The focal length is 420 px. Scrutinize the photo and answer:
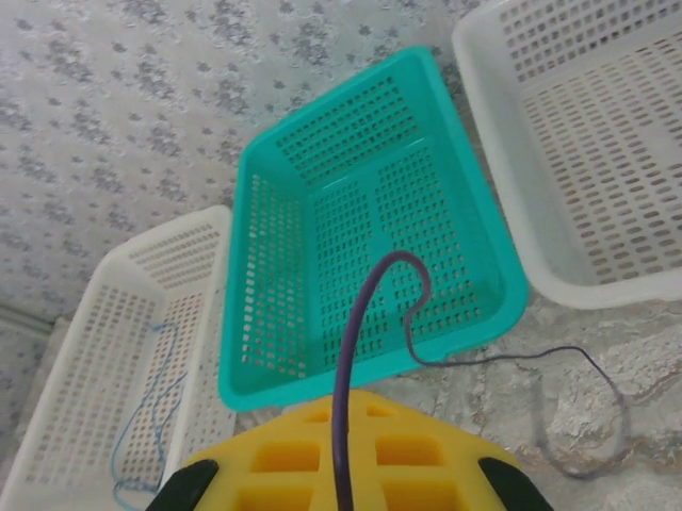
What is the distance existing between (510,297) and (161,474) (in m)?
0.439

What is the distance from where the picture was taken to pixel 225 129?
0.533 meters

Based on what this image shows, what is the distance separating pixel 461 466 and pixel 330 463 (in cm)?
1.9

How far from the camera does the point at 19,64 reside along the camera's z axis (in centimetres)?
44.8

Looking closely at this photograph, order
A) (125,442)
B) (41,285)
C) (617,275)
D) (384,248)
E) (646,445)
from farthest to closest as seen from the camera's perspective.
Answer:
(41,285) → (125,442) → (384,248) → (617,275) → (646,445)

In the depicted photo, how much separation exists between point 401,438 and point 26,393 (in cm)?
96.9

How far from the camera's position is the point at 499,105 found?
389 mm

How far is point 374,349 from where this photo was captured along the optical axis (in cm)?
41.2

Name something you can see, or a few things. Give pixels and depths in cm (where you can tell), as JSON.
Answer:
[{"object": "teal basket", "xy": [362, 213], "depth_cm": 51.3}, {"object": "dark purple cable", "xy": [357, 310]}]

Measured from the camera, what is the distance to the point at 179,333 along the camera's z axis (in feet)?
1.908

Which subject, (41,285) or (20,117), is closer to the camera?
(20,117)

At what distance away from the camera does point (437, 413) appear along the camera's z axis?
0.354m

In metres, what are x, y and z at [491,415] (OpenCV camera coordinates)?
(0.120, 0.128, 0.331)

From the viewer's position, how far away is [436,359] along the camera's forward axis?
10.61 inches

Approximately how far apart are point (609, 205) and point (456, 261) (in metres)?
0.139

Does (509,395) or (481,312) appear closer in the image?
(509,395)

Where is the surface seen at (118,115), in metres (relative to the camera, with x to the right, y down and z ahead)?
(-0.274, -0.172, 0.506)

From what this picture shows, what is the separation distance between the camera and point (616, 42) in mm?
428
